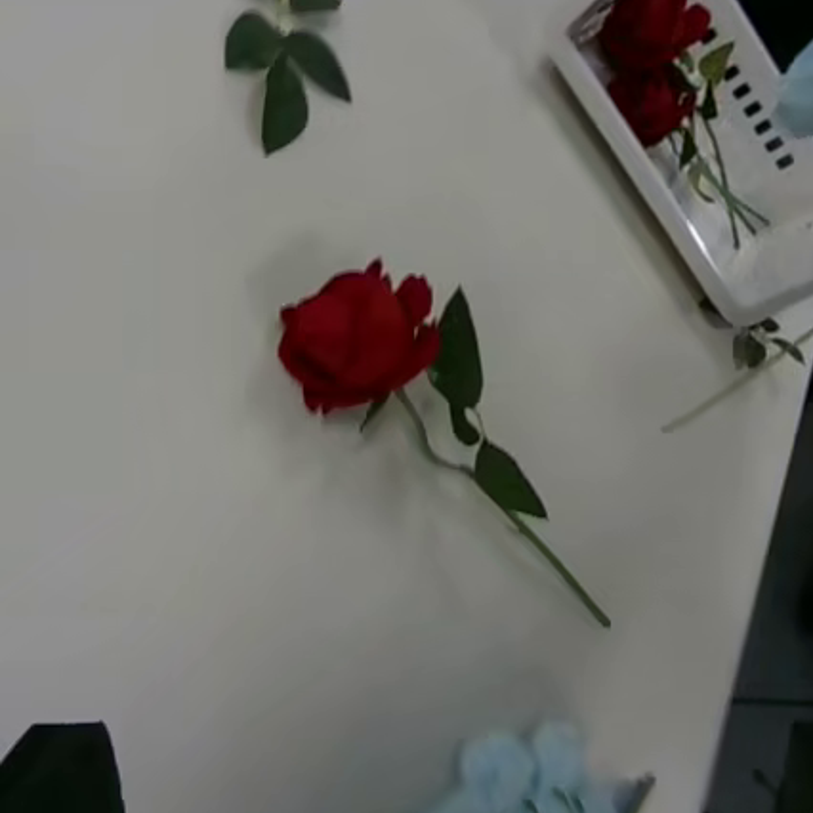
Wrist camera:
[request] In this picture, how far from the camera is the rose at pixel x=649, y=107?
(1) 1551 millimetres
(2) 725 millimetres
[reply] 2
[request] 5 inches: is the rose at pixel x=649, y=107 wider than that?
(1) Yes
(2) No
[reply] 2
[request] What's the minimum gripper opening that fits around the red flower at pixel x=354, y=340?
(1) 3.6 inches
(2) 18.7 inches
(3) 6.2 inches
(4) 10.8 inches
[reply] 1
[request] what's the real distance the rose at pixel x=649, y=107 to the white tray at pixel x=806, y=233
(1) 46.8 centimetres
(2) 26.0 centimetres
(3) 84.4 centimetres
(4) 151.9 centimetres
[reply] 2
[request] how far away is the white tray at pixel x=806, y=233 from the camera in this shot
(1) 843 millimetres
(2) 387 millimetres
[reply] 1
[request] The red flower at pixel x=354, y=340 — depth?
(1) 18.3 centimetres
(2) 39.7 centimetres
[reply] 2
